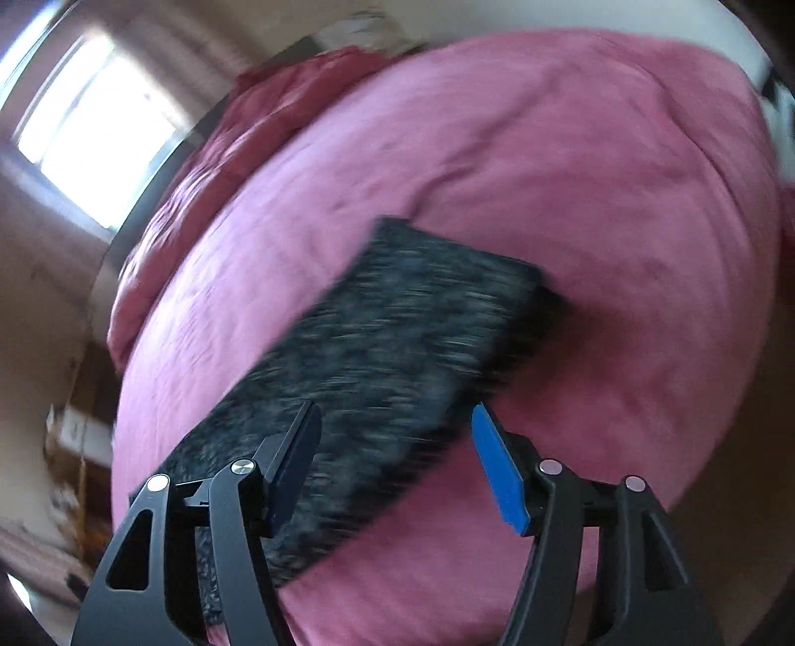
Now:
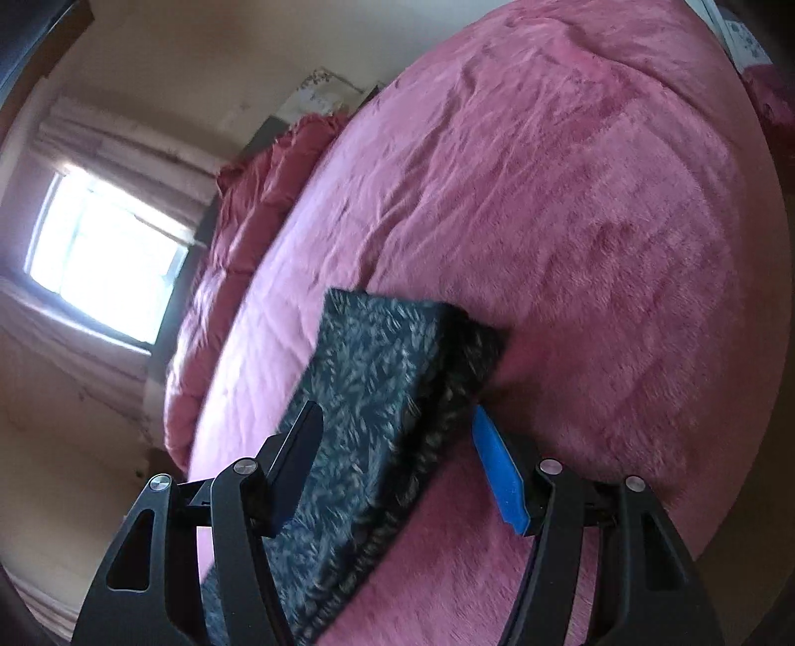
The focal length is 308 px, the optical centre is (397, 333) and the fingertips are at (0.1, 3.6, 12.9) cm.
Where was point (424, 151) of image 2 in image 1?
[495, 127]
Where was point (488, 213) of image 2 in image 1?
[557, 208]
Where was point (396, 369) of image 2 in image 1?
[469, 308]
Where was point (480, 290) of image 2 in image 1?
[547, 266]
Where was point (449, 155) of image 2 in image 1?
[528, 144]
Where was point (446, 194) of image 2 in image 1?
[518, 176]
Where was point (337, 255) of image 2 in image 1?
[377, 187]
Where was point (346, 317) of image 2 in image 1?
[401, 246]
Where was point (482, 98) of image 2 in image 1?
[566, 109]
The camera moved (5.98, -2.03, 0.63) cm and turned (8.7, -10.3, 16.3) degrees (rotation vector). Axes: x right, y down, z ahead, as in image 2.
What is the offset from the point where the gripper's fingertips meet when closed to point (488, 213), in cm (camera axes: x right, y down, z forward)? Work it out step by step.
In image 1: (557, 208)
Lens distortion: too large to triangulate
Depth by eye ≈ 15.0 cm
Right of the camera ≈ 4.8 cm
Down from the camera ≈ -6.4 cm
From the fingertips = (right, down, depth) - fingertips = (4.8, -6.4, 15.0) - (0.1, 3.6, 12.9) = (4.7, -10.0, 2.1) cm
Between the fingers? no
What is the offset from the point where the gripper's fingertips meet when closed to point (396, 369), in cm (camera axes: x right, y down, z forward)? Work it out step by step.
In image 1: (469, 308)
Lens distortion: small
Without the rotation = (469, 308) rotated by (-8.7, 10.3, -16.3) degrees = (525, 326)
Shift in x = 525 - 396 = 129 px
Pixels from centre = 525 - 397 = 128 px
Depth = (focal length · move right - pixels from centre · move ahead) / shift = (308 · 5.98 - 128 · 0.63) / 129 = (1841.84 - 80.64) / 129 = 1761.2 / 129 = 13.7 cm
Right of the camera = (x - centre x) · depth / focal length = (396 - 397) · 13.7 / 308 = 0.0 cm
Down from the camera = (y - centre y) · depth / focal length = (369 - 333) · 13.7 / 308 = 1.6 cm
From the fingertips = (right, down, depth) - fingertips = (0.0, 1.6, 13.7) - (0.1, 3.6, 12.9) = (-0.1, -2.0, 0.8) cm
Between the fingers? maybe
